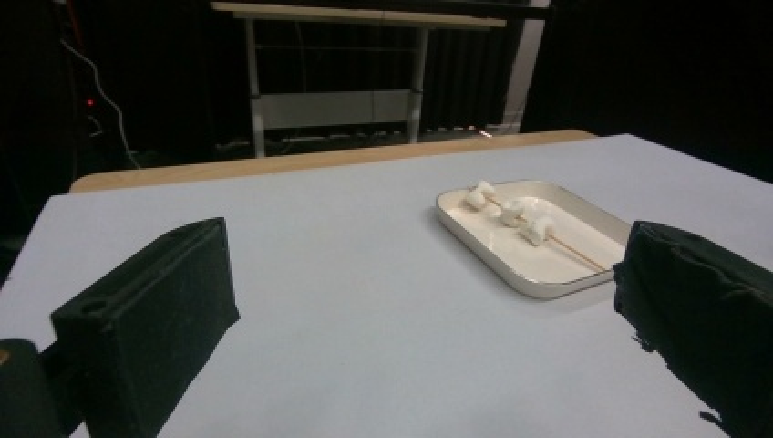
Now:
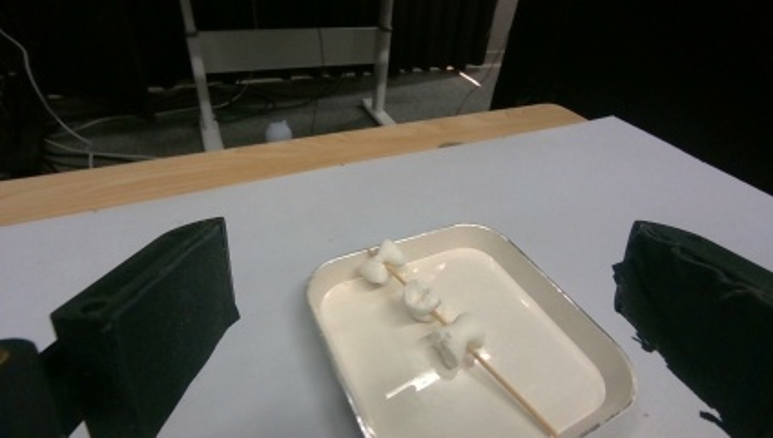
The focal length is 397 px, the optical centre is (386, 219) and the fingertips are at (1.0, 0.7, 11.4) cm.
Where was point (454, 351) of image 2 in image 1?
[538, 231]
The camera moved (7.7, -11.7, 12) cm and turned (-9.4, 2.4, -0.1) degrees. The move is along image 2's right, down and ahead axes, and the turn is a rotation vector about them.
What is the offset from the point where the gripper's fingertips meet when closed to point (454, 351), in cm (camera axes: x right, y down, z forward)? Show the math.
Same point in image 1: (538, 231)
Lens distortion: small
Without the rotation = (538, 231) rotated by (9.4, -2.4, 0.1) degrees = (520, 166)
Disparity in y = 166 - 351 = -185 px
Pixels from centre = 166 - 219 = -53 px
Depth = (focal length * move down - pixels from centre * move ahead) / disparity = (397 * (-11.7) - (-53) * 12) / (-185) = (-4644.9 - (-636)) / (-185) = -4008.9 / (-185) = 21.7 cm
Right of the camera = (x - centre x) * depth / focal length = (454 - 386) * 21.7 / 397 = 3.7 cm
Down from the camera = (y - centre y) * depth / focal length = (351 - 219) * 21.7 / 397 = 7.2 cm
From the fingertips = (right, down, depth) - fingertips = (3.7, 7.2, 21.7) - (1.0, 0.7, 11.4) = (2.7, 6.5, 10.3) cm
Would the fingertips close on that exact spot? no
